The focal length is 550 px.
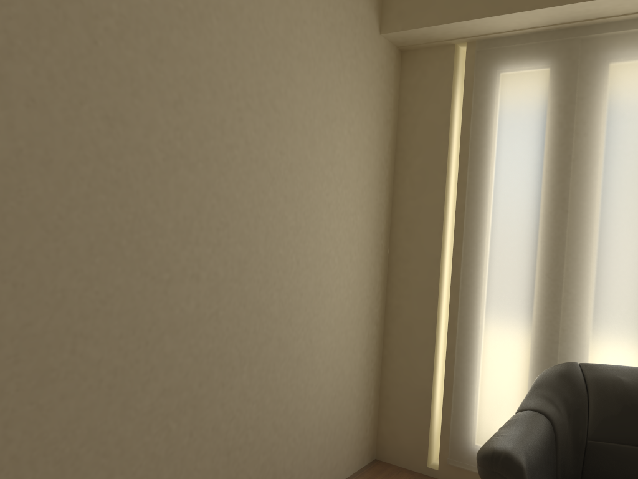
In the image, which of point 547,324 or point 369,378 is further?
point 369,378

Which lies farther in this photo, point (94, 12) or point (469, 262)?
point (469, 262)

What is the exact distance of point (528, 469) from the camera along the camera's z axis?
2066 mm

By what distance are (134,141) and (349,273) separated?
1576 millimetres

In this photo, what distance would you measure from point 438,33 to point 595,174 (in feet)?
3.81

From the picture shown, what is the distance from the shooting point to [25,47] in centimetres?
154

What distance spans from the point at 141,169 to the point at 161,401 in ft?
2.77

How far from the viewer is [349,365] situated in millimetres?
3182

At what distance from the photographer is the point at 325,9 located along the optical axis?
9.04ft

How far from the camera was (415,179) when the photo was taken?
3.42 m

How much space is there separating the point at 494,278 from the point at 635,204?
797 mm

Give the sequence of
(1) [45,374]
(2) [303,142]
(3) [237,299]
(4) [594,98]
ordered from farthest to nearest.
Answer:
(4) [594,98] > (2) [303,142] > (3) [237,299] > (1) [45,374]

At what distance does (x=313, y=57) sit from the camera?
269 cm

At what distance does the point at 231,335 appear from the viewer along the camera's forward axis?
2324 millimetres

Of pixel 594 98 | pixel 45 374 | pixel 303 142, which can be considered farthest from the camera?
pixel 594 98

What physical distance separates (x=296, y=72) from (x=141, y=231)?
114 centimetres

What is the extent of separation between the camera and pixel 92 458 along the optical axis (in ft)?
5.91

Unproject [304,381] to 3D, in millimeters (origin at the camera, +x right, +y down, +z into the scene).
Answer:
(-74, 719, 2801)

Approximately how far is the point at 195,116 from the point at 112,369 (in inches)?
37.6

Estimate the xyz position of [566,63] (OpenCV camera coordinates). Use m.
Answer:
(1.31, -0.93, 2.94)

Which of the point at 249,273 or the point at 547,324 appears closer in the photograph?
the point at 249,273

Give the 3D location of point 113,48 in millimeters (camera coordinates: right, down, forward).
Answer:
(-659, -611, 1772)

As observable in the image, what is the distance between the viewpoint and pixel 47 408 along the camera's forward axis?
5.45ft
